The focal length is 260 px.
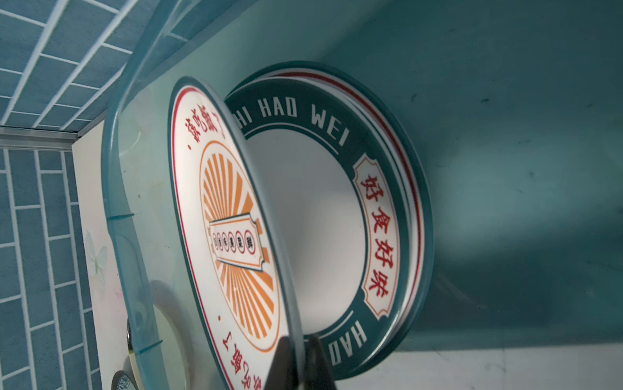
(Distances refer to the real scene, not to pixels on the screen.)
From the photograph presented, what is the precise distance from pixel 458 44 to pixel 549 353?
0.148 meters

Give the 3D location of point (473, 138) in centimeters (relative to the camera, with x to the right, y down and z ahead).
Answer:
(8.4, -2.7, 14.4)

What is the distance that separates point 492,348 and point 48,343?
28.72 inches

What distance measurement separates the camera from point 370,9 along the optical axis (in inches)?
6.64

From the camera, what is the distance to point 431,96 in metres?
0.154

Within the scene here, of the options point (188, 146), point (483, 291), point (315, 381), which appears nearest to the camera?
point (315, 381)

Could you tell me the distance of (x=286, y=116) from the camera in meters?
0.168

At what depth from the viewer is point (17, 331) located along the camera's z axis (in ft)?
1.472

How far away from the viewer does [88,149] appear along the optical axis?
45.1 cm

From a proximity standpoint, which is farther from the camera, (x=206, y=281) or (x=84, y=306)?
(x=84, y=306)

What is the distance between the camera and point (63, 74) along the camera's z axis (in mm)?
320

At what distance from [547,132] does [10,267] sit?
29.75 inches

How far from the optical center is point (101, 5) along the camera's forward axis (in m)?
0.227

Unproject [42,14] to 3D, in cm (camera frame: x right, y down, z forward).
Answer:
(-24.7, -15.5, 22.4)

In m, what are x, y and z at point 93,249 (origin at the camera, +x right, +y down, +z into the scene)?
(-0.411, 0.096, 0.466)

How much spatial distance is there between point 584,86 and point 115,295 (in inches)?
23.05

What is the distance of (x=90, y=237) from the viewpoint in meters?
0.471

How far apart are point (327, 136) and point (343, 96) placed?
2.2 cm

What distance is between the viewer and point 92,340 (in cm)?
54.2

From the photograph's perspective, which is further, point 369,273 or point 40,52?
point 40,52

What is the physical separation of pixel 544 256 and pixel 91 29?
40.1 centimetres

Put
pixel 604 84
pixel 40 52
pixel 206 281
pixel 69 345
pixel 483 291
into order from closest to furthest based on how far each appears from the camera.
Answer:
pixel 604 84 → pixel 483 291 → pixel 206 281 → pixel 40 52 → pixel 69 345

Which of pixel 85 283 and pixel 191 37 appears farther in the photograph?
pixel 85 283
